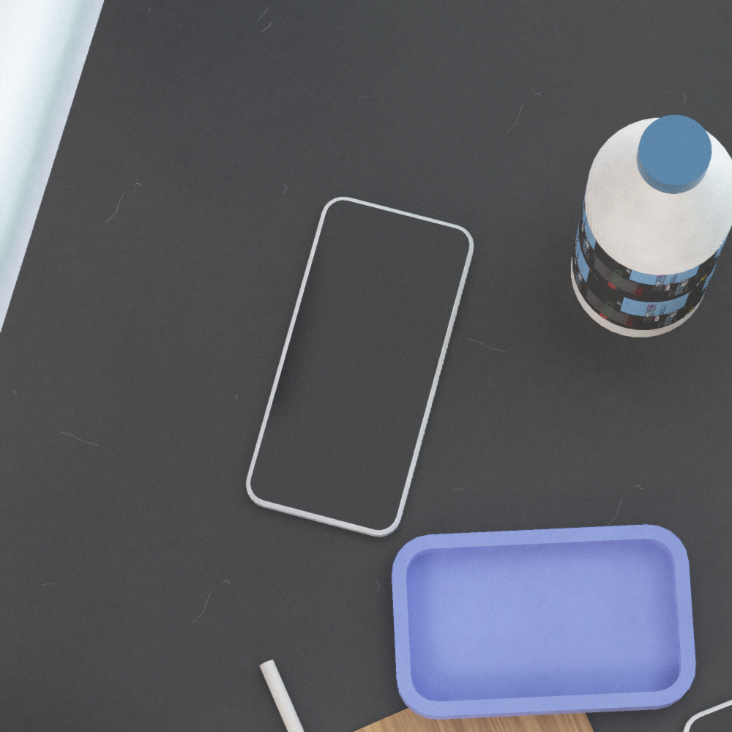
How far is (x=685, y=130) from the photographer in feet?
4.05

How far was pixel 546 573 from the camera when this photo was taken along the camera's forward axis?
1390mm

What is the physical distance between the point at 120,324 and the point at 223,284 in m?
0.05

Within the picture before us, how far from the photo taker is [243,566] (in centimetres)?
139.8

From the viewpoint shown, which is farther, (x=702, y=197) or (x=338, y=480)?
(x=338, y=480)

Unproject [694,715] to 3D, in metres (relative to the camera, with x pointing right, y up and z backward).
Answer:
(0.149, -0.159, -1.373)

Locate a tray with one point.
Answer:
(542, 621)

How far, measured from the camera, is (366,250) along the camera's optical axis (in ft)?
4.66

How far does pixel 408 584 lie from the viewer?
1389 mm

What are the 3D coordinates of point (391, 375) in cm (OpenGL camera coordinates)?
(1.2, -0.5, -140.8)

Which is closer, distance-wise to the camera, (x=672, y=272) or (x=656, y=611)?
(x=672, y=272)

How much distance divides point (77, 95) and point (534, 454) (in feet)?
0.92

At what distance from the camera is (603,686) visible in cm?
137.8

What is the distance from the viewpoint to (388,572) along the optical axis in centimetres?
139.6

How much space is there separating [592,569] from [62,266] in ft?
0.95

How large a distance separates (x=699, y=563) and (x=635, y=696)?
0.241 ft

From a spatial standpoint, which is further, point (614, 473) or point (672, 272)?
point (614, 473)

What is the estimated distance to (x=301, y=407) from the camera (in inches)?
55.33
